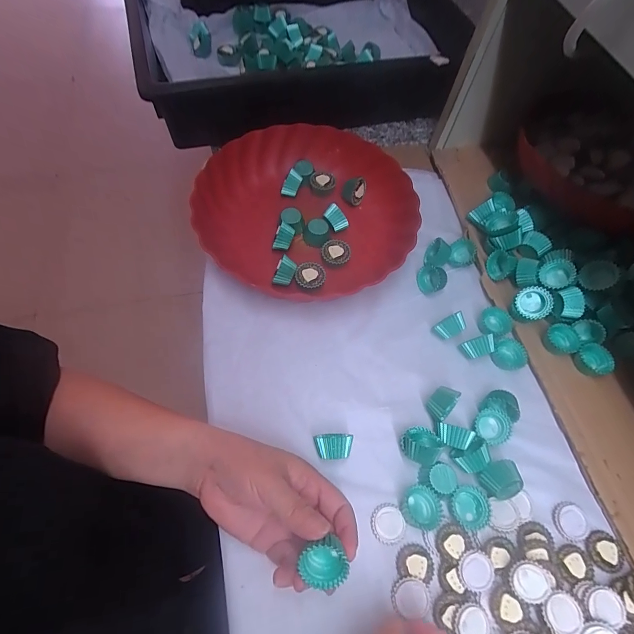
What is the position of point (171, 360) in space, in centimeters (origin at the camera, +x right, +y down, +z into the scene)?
(-51.8, 15.6, 131.7)

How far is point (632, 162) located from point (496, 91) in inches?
6.69

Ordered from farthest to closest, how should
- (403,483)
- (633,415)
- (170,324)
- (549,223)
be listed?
(170,324) > (549,223) > (633,415) > (403,483)

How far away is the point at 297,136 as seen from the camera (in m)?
0.475

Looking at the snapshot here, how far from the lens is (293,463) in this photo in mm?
289

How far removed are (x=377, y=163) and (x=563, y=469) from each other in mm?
377

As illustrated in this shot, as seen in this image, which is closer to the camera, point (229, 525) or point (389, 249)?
point (229, 525)

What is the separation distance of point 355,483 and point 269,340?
156 mm

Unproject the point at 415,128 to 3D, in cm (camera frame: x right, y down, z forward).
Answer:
(14.5, -27.6, 54.5)

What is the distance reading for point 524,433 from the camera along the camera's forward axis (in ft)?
1.137

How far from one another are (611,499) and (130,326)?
1299mm

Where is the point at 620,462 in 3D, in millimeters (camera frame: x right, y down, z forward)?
(273, 131, 334)

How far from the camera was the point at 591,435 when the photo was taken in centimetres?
34.4

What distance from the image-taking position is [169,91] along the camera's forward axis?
0.449 meters

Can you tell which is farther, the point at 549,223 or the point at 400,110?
the point at 400,110

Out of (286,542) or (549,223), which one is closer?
(286,542)

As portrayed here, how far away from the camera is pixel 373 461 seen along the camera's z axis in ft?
1.080

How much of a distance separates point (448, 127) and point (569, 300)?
27.0cm

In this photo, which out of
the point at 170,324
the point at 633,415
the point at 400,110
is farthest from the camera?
the point at 170,324

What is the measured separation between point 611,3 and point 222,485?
431 mm

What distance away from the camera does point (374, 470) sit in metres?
0.325

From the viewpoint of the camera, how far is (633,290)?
373mm

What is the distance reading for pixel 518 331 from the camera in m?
0.388
